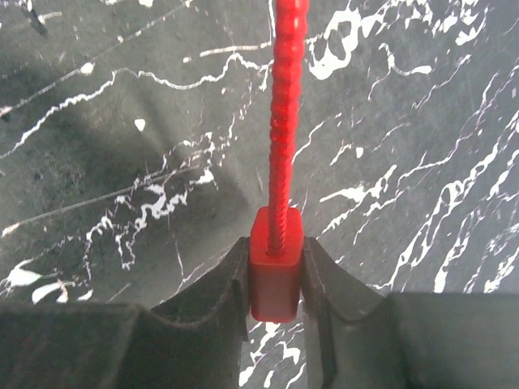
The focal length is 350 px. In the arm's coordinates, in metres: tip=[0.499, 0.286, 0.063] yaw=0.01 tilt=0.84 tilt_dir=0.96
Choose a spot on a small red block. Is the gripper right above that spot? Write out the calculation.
Small red block: at (273, 271)
Where the gripper would land: (238, 222)
Gap right in the image ≈ -0.020 m (as if seen from straight overhead; perspective puts the point's pixel right of the landing spot)
Gap up in the image ≈ 0.002 m
Image right, in the arm's axes = (cos(yaw), sin(yaw)) = (cos(0.01), sin(0.01)) = (1.000, 0.010)
Image up, in the arm's axes = (-sin(yaw), cos(yaw)) = (-0.010, 1.000)
Move = gap right · image right + gap up · image up = -0.020 · (1.000, 0.010) + 0.002 · (-0.010, 1.000) = (-0.020, 0.002) m
New position = tip + move = (0.499, 0.286) + (-0.020, 0.002) = (0.479, 0.288) m
Distance to move = √((-0.020)² + 0.002²) = 0.02010 m
Lined up (within 0.02 m)? 0.02010 ≥ 0.02, so no
